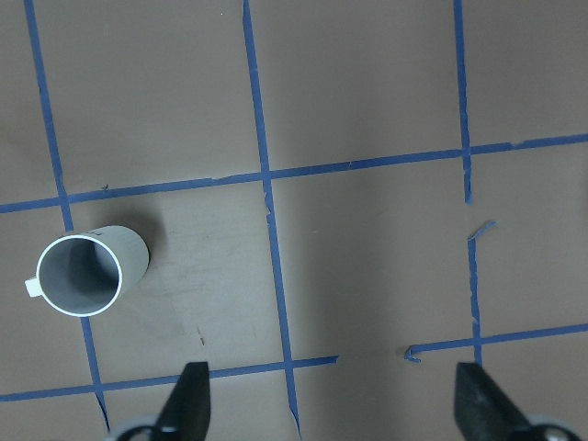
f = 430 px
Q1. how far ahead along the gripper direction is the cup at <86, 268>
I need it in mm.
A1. Looks like 343 mm.

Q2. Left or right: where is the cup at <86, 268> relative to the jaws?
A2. Left, no doubt.

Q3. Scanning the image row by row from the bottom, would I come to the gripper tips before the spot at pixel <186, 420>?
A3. No.

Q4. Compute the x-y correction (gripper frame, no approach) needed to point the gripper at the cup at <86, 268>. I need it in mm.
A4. Move the gripper 265 mm left and 37 mm down.

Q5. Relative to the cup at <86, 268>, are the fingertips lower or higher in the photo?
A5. In the photo, the fingertips appear lower than the cup at <86, 268>.

